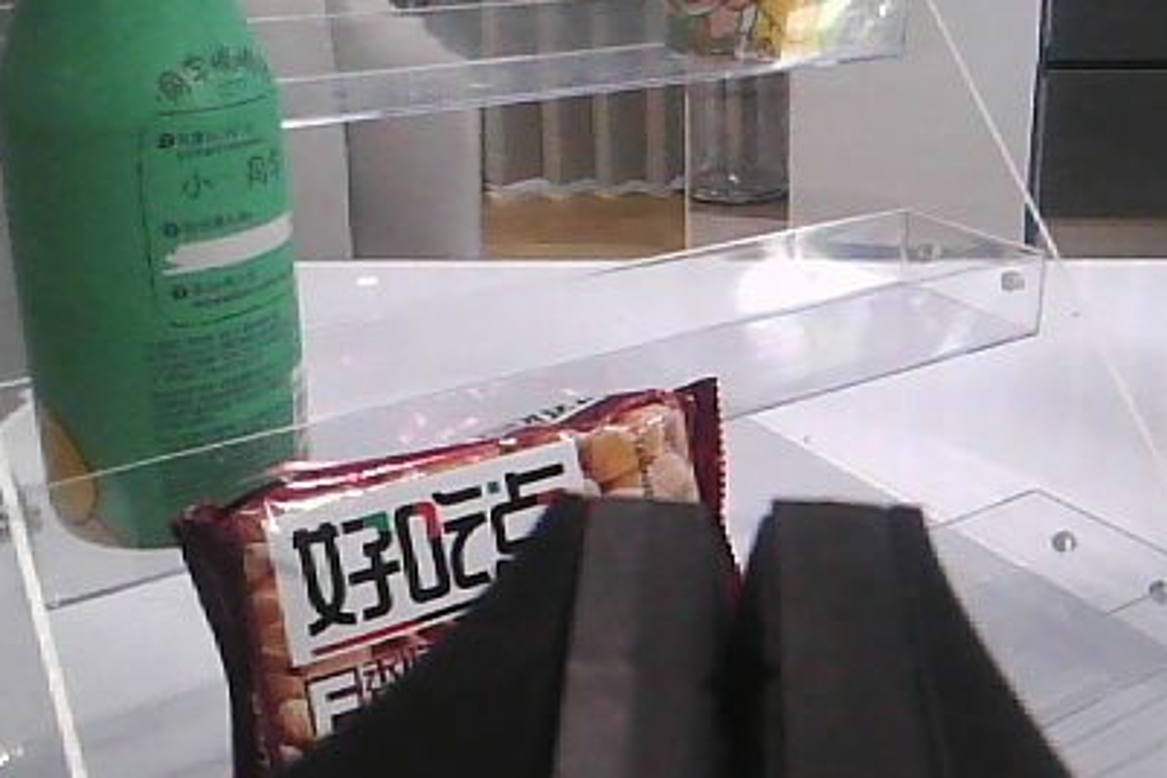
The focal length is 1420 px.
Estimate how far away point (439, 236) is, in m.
1.676
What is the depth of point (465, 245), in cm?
168.9
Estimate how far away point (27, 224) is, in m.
0.340
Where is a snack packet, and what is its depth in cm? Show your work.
Location: (338, 567)
Opposite edges: (218, 646), (714, 398)
Span in pixels = √((714 − 218)² + (646 − 398)²) = 555 px
Physical span ≈ 14.1 cm
Distance = focal length × physical span / span in pixels = 1420 × 14.1 / 555 = 36.1 cm
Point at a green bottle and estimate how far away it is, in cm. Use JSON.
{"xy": [137, 123], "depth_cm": 32.8}
